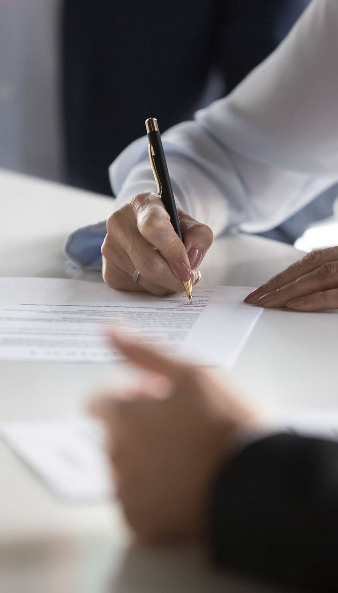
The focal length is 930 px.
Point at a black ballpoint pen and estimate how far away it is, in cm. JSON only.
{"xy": [163, 183], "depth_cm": 66.4}
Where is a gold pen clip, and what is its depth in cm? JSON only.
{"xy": [154, 167], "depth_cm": 66.6}
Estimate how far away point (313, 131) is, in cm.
90.3
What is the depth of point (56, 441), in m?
0.443
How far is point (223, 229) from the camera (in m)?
0.884
